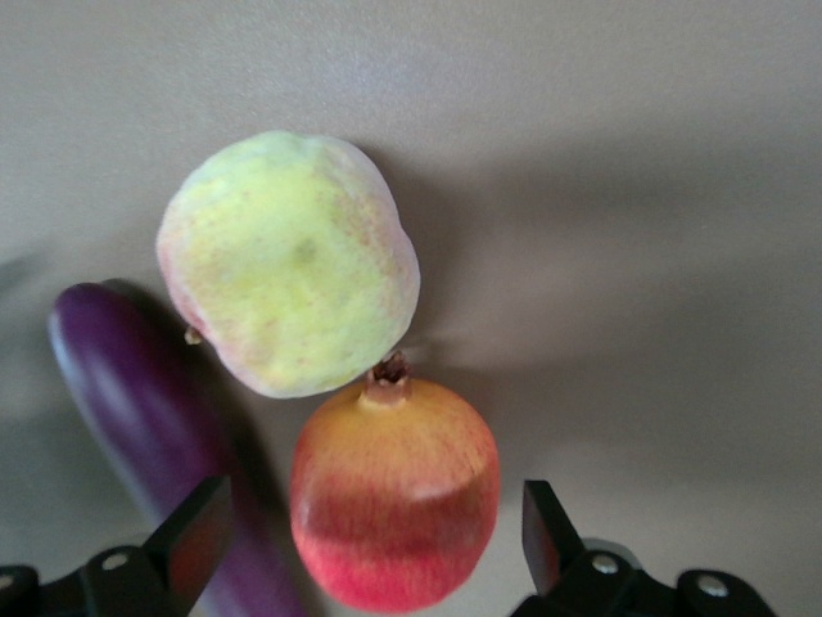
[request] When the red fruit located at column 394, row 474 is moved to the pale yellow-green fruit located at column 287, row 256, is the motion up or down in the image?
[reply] up
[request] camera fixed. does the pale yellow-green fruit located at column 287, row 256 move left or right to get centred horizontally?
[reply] right
